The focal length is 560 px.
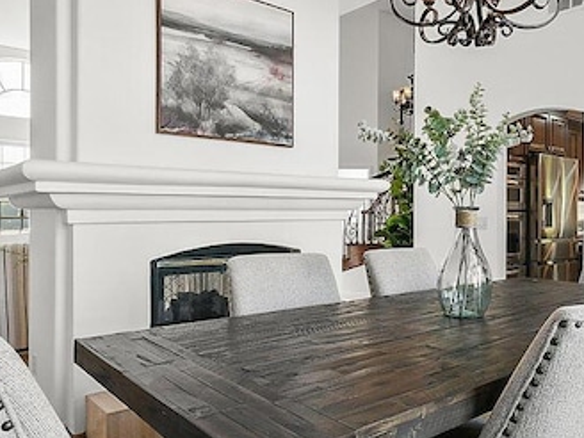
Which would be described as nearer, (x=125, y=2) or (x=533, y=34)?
(x=125, y=2)

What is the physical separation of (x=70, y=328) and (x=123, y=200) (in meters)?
0.67

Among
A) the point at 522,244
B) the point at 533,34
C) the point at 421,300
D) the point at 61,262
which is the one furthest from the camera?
the point at 522,244

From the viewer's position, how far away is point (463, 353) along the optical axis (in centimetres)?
143

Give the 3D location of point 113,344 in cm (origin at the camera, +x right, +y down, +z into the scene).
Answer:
(-47, 34, 158)

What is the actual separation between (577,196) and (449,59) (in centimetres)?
235

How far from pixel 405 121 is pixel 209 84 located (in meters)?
4.59

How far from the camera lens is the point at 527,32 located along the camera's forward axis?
4.33m

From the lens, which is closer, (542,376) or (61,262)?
(542,376)

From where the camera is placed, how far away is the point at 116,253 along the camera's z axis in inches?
117

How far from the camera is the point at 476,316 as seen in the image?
188 centimetres

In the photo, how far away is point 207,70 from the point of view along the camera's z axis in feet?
10.8

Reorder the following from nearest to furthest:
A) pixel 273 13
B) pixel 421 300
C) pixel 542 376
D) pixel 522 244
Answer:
pixel 542 376 → pixel 421 300 → pixel 273 13 → pixel 522 244

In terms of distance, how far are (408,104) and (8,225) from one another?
605cm

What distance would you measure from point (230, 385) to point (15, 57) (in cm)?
871

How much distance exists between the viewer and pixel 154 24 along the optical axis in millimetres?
3116

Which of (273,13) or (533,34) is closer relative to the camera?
(273,13)

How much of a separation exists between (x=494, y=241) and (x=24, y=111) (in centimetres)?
712

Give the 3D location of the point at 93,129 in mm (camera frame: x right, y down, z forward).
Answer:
(-956, -441, 2921)

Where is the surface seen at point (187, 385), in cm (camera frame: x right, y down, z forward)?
(-21, 35, 122)

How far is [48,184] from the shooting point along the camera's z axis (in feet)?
8.58

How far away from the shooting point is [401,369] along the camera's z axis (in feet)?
4.27

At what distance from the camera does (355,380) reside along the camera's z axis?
4.05 feet
